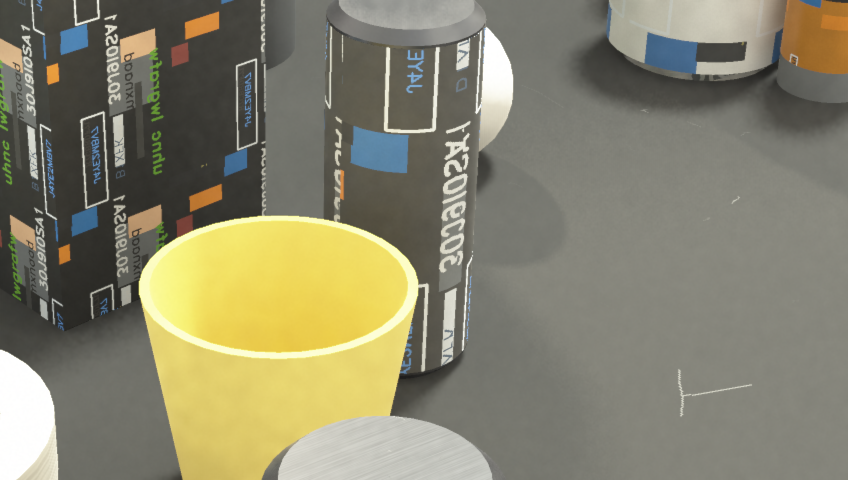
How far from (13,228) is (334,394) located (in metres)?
0.194

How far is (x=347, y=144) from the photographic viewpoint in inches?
24.61

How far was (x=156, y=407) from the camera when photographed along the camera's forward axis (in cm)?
64.6

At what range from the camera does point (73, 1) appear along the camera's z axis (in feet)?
2.071

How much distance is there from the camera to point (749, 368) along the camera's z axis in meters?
0.682

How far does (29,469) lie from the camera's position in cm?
57.5

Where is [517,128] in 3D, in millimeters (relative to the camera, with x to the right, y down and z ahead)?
(42, -50, 849)

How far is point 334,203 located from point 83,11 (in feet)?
0.350

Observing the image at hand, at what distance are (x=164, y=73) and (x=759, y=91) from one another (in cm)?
33.5

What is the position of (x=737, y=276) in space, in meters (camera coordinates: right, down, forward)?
(0.123, 0.014, 0.740)

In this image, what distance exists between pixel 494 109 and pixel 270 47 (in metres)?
0.151

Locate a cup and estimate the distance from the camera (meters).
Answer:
(273, 311), 0.612 meters

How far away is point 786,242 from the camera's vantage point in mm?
766

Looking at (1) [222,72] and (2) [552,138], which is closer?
(1) [222,72]

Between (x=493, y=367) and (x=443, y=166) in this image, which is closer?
(x=443, y=166)

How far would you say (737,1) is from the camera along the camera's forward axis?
2.876ft

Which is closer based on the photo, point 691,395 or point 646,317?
point 691,395

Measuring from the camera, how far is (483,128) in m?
0.785
